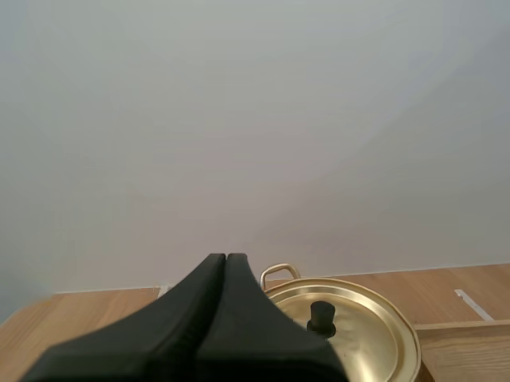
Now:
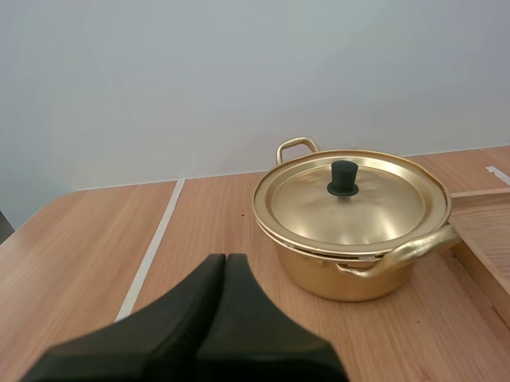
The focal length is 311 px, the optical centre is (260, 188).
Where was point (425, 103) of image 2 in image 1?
[396, 226]
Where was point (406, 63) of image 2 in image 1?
[377, 193]
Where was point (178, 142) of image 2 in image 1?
[166, 251]
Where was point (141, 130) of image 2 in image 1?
[131, 239]
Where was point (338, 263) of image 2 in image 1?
out of view
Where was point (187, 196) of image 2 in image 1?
hidden
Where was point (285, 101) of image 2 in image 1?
[270, 220]
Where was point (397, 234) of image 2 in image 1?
out of view
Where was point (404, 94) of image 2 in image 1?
[377, 218]
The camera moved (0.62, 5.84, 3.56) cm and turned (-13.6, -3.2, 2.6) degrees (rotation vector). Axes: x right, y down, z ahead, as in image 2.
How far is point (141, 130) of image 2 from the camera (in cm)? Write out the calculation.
Match in image 1: (131, 239)
Lens distortion: small
With the camera's turn undone = (131, 239) rotated by (13.6, 3.2, -2.6) degrees = (153, 170)
Parallax in y = 170 - 130 = 40 px
Pixels from centre = 170 - 188 = -18 px
Depth = (focal length · move down - pixels from centre · move ahead) / parallax = (311 · 5.84 - (-18) · 3.56) / 40 = (1816.24 - (-64.08)) / 40 = 1880.32 / 40 = 47.0 cm
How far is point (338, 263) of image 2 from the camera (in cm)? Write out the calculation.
Match in image 1: out of view, so can't triangulate
Depth by eye ≈ 22.4 cm
